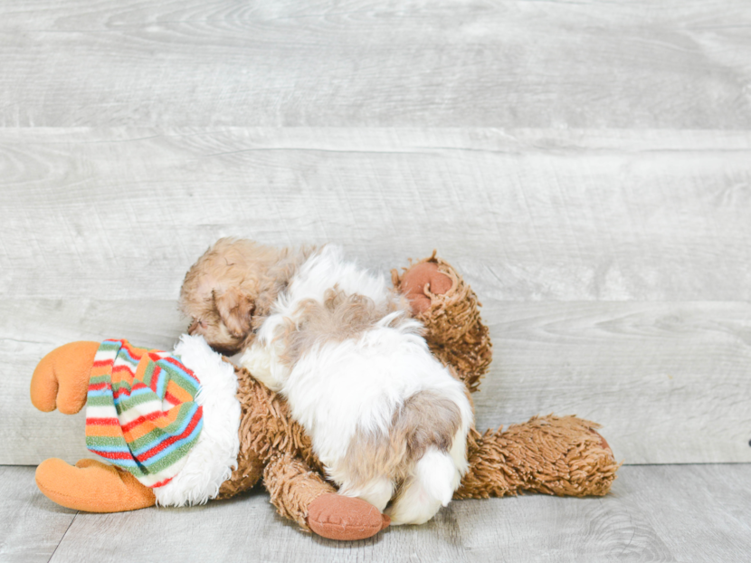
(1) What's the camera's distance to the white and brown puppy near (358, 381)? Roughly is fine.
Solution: 65 cm
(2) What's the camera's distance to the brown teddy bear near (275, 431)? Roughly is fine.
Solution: 70 cm
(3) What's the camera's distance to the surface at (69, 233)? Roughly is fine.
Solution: 77 cm
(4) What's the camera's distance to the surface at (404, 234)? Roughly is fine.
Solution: 78 cm
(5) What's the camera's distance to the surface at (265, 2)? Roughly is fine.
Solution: 76 cm
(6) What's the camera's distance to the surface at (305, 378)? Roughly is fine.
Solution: 66 cm
